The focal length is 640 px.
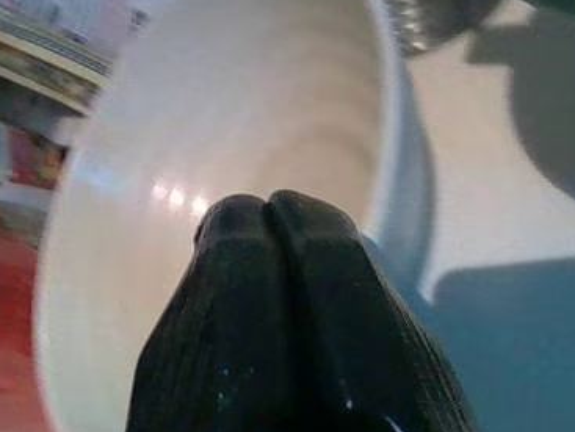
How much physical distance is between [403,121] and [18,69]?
291 mm

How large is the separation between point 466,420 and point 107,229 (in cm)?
19.5

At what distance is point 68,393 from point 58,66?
7.71 inches

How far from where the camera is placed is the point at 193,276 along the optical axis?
7.5 cm

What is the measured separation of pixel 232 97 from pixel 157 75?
1.18 inches

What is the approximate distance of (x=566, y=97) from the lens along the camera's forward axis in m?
0.175

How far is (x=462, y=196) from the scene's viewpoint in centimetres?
19.1

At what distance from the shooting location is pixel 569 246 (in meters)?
0.165

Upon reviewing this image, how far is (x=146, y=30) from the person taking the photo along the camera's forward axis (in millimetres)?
228

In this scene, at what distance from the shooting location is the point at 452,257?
188mm

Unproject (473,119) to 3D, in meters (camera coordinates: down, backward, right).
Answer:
(-0.029, -0.195, 0.055)

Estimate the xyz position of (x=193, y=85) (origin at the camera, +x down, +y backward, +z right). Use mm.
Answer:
(-49, -235, -35)

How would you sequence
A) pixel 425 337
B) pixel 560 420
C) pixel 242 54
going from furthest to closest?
1. pixel 242 54
2. pixel 560 420
3. pixel 425 337

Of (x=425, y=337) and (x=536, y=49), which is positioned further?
(x=536, y=49)

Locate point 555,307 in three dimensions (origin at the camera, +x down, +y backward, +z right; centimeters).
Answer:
(2.2, -16.3, 6.4)

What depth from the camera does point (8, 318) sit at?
0.272m

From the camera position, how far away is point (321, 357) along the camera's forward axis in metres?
0.063

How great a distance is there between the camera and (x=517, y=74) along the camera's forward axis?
0.617ft

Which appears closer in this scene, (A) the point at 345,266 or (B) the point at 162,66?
(A) the point at 345,266

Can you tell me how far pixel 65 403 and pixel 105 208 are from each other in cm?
7.6

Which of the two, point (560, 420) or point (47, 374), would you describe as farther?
point (47, 374)

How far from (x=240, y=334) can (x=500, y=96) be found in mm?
150

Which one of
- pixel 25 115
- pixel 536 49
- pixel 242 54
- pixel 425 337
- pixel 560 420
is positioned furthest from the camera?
pixel 25 115
